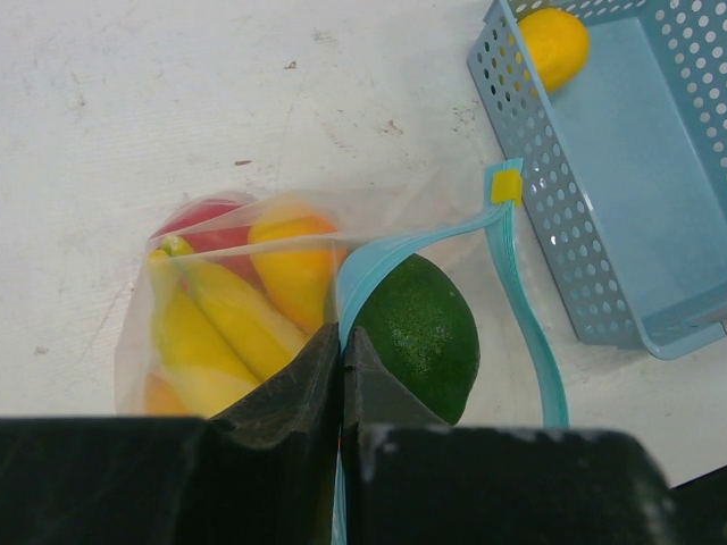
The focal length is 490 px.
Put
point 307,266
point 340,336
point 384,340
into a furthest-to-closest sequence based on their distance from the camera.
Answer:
point 307,266 > point 384,340 > point 340,336

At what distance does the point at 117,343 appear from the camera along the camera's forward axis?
340mm

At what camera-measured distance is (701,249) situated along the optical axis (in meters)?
0.45

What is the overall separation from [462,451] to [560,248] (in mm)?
385

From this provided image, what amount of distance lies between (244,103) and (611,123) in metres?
0.33

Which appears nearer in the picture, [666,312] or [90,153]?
[90,153]

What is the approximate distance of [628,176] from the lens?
17.42 inches

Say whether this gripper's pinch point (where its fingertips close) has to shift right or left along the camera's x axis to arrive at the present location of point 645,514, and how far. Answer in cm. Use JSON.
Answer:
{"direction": "right", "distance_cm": 2.3}

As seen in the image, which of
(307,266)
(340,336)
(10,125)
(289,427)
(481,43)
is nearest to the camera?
(289,427)

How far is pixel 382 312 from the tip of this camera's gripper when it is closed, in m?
0.05

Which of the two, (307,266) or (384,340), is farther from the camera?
(307,266)

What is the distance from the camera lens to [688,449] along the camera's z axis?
1.354 ft

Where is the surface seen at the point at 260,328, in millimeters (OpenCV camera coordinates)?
(-54, 29, 256)

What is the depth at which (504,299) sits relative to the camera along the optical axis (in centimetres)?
40.2

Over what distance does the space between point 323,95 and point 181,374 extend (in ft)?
0.85

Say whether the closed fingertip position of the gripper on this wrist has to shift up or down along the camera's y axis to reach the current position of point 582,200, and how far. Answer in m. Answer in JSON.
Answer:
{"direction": "up", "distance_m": 0.068}

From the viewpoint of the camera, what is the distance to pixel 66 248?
1.129ft

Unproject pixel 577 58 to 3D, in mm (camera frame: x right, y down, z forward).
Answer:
(171, -171, 392)

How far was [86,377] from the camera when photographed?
1.094 feet

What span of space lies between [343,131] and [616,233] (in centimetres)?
25.3

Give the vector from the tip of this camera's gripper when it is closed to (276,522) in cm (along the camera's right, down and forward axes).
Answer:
(-0.5, 1.1, -9.2)

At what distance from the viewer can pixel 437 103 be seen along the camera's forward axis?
42.0 centimetres

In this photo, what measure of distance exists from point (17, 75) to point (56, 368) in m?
0.22

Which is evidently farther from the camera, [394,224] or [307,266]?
[394,224]

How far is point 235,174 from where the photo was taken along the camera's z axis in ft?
1.24

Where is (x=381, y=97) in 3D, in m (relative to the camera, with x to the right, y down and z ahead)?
(0.014, -0.146, 0.411)

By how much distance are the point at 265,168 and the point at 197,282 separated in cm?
15.7
